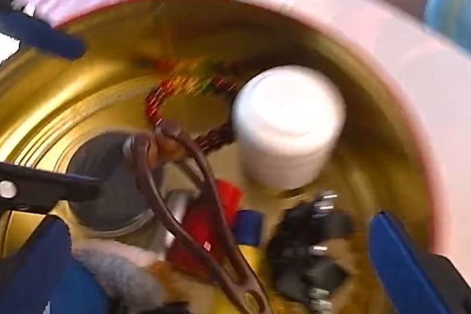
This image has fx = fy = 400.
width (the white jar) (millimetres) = 59
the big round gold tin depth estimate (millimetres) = 264
